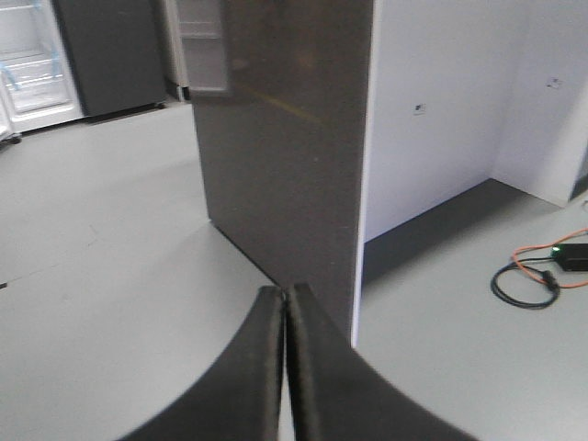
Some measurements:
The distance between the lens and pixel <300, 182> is 1.14 m.
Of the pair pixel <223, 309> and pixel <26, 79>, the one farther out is pixel <26, 79>.
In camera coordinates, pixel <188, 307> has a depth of 1.37 m.
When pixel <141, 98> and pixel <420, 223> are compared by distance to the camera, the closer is pixel <420, 223>.
